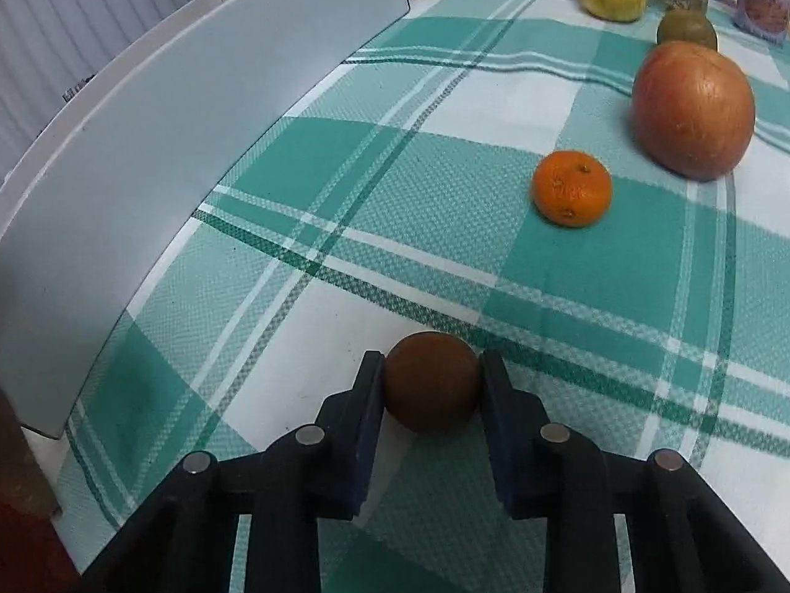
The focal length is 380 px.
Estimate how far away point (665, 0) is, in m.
0.264
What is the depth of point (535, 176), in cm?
14.9
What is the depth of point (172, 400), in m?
0.145
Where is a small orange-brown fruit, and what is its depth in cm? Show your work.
Location: (431, 388)
Opposite edges: (432, 331), (432, 432)
Span in pixels = 432 - 331 = 101 px
Actual span ≈ 3.0 cm
Distance = focal length · actual span / span in pixels = 380 · 3.0 / 101 = 11.3 cm
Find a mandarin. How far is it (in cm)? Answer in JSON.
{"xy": [572, 189], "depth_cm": 13.7}
